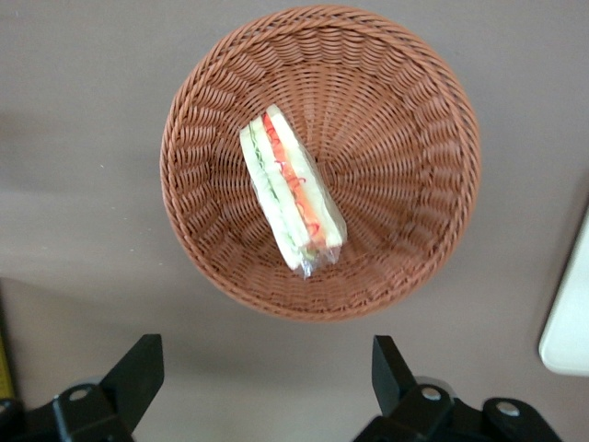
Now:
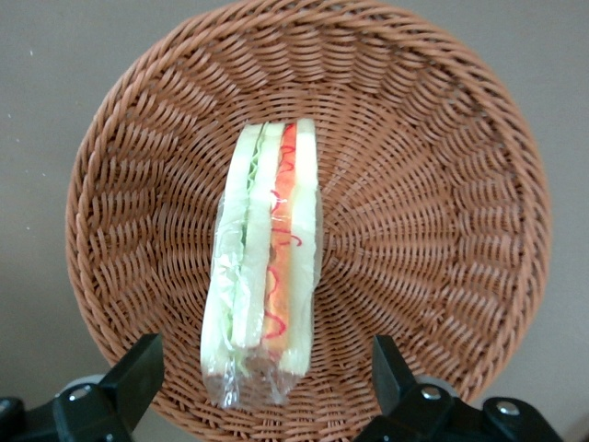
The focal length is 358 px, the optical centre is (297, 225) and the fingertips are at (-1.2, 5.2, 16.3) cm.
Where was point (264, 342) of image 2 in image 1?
[312, 238]
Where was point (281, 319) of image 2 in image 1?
[314, 223]
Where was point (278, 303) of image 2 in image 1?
[309, 217]
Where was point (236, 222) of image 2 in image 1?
[266, 189]
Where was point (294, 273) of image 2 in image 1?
[309, 197]
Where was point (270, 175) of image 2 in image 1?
[269, 153]
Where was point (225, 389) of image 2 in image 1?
[305, 269]
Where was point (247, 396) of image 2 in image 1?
[316, 265]
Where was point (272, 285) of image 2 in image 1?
[302, 210]
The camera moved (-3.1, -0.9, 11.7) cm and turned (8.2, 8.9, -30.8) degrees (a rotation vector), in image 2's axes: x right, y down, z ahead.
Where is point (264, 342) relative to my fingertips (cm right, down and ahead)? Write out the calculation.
Match in image 1: (312, 238)
Lens distortion: small
With the camera's turn undone = (312, 238) rotated by (-8.2, -8.9, 30.8) degrees = (236, 279)
Disparity in y = 279 - 342 = -63 px
Pixels from centre = 279 - 225 = 54 px
Depth = (focal length × move down - pixels from centre × move ahead) / disparity = (358 × (-0.9) - 54 × 11.7) / (-63) = (-322.2 - 631.8) / (-63) = -954 / (-63) = 15.1 cm
Right of the camera = (x - centre x) × depth / focal length = (264 - 297) × 15.1 / 358 = -1.4 cm
Down from the camera = (y - centre y) × depth / focal length = (342 - 225) × 15.1 / 358 = 4.9 cm
Offset = (right, down, depth) - fingertips = (-1.4, 4.9, 15.1) - (-1.2, 5.2, 16.3) = (-0.2, -0.3, -1.2) cm
Between the fingers? yes
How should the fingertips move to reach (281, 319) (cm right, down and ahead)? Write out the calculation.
Match in image 1: (314, 223)
Lens distortion: small
With the camera's turn undone = (314, 223) rotated by (-8.2, -8.9, 30.8) degrees = (246, 267)
Disparity in y = 267 - 319 = -52 px
Pixels from centre = 267 - 225 = 42 px
Depth = (focal length × move down - pixels from centre × move ahead) / disparity = (358 × (-0.9) - 42 × 11.7) / (-52) = (-322.2 - 491.4) / (-52) = -813.6 / (-52) = 15.6 cm
Right of the camera = (x - centre x) × depth / focal length = (281 - 297) × 15.6 / 358 = -0.7 cm
Down from the camera = (y - centre y) × depth / focal length = (319 - 225) × 15.6 / 358 = 4.1 cm
Offset = (right, down, depth) - fingertips = (-0.7, 4.1, 15.6) - (-1.2, 5.2, 16.3) = (0.5, -1.1, -0.7) cm
Between the fingers? maybe
